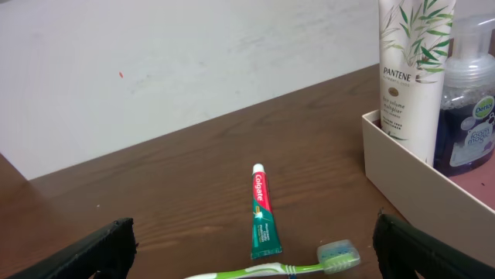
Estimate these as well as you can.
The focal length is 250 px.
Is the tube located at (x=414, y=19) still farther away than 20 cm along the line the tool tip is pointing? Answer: no
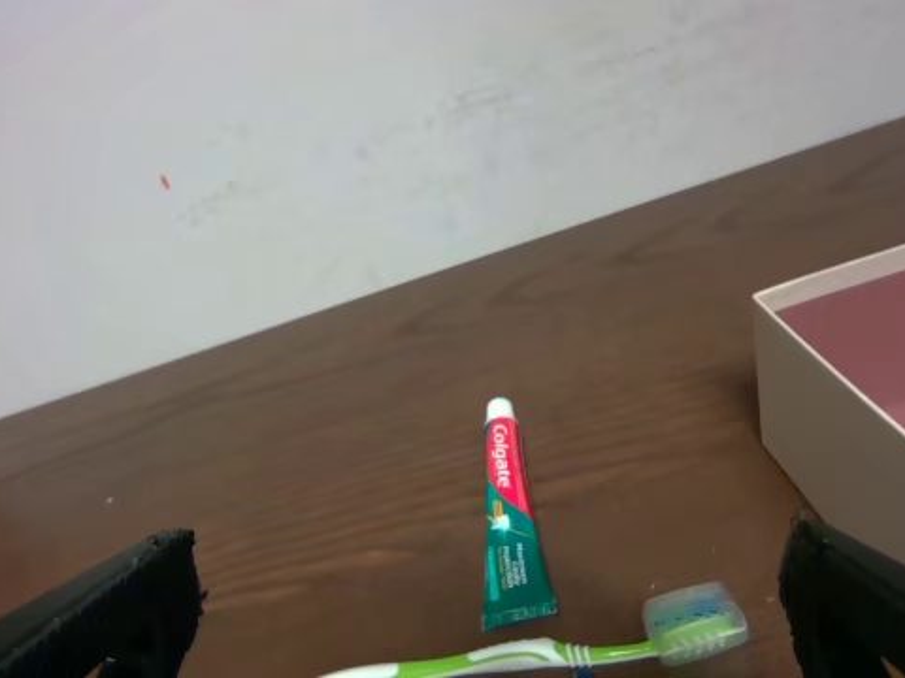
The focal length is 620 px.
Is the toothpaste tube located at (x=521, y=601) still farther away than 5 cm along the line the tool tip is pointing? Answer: yes
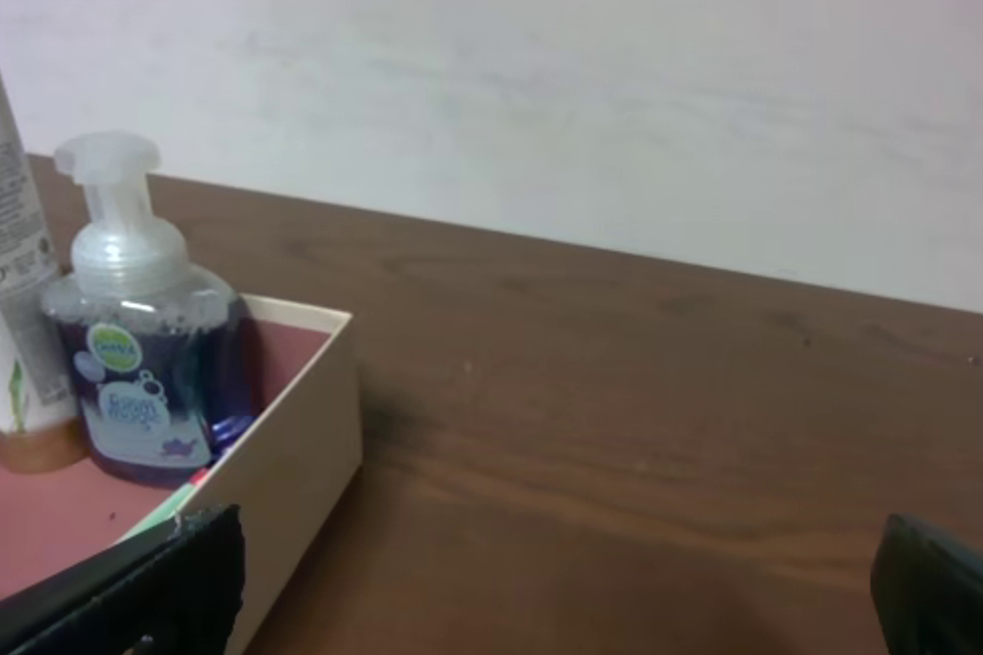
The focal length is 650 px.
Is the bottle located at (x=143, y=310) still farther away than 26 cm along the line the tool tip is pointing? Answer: no
